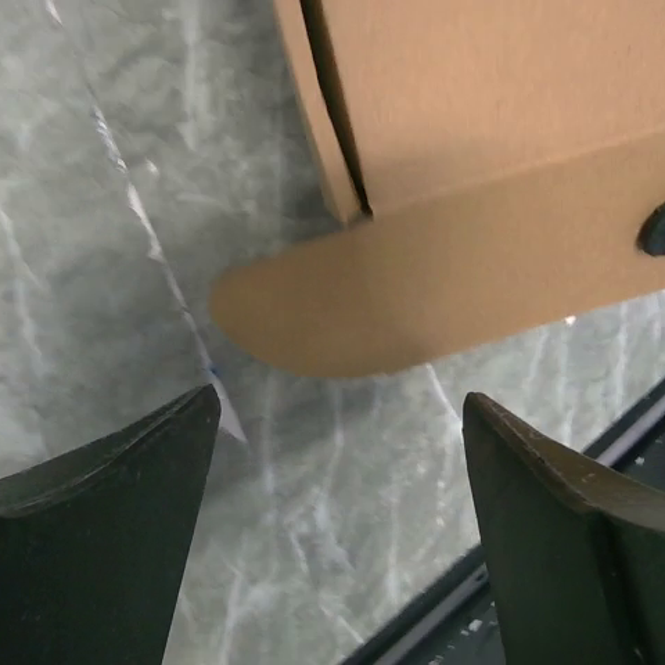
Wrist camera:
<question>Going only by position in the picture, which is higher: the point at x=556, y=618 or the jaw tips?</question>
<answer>The jaw tips are higher in the picture.</answer>
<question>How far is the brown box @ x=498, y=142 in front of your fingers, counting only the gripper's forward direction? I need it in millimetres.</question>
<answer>I'd say 42 mm.</answer>
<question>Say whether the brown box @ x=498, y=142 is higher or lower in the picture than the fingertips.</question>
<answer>In the picture, the brown box @ x=498, y=142 appears higher than the fingertips.</answer>
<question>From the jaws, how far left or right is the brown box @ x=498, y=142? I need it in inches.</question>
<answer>1.6 in to the right.</answer>
